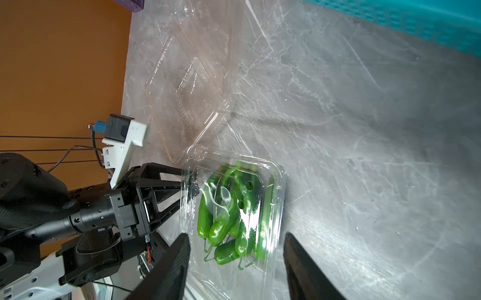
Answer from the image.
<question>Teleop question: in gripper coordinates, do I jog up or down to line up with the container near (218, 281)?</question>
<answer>down</answer>
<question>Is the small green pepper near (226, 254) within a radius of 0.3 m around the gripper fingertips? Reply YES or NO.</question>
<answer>YES</answer>
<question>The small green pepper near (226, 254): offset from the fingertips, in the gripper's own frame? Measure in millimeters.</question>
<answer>14 mm left, then 135 mm down, then 80 mm forward</answer>
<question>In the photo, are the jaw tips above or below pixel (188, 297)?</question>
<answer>above</answer>
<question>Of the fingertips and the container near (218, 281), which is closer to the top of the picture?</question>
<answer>the fingertips</answer>
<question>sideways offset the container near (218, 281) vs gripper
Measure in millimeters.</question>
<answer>31 mm left</answer>
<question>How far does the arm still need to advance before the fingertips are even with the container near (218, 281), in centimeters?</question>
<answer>~9.7 cm</answer>
